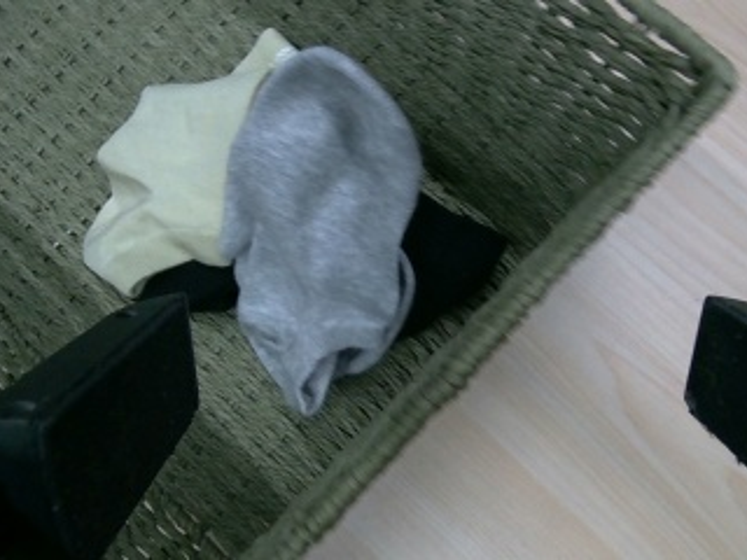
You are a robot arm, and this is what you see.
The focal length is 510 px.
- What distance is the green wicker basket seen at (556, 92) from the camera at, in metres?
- The green wicker basket seen at (556, 92) sits about 0.202 m away.
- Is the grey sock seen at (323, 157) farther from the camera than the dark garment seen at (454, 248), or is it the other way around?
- The dark garment sits farther back.
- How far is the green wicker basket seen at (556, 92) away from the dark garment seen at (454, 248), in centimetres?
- About 7.6 cm apart.
